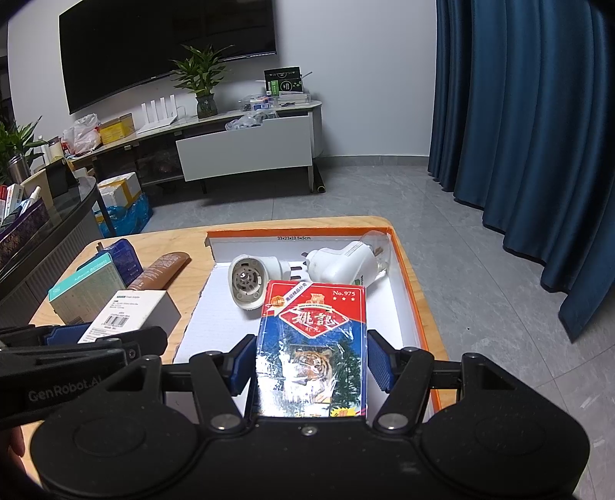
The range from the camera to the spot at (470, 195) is 50.4 in.
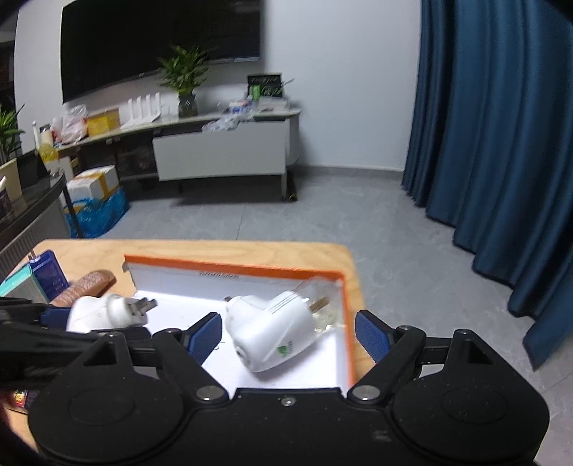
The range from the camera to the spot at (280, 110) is 46.5 in.
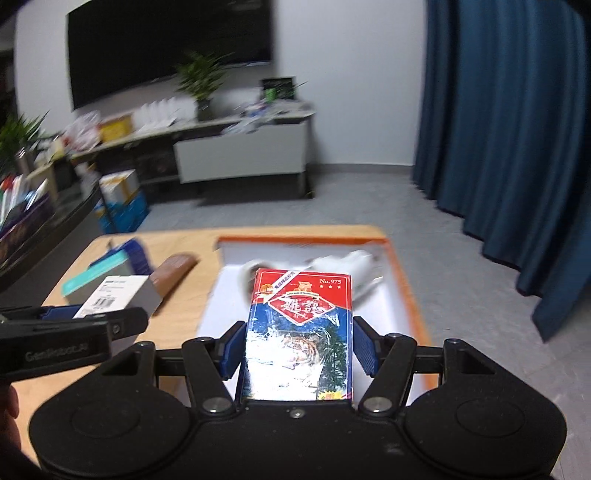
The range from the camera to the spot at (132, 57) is 43.0 in.
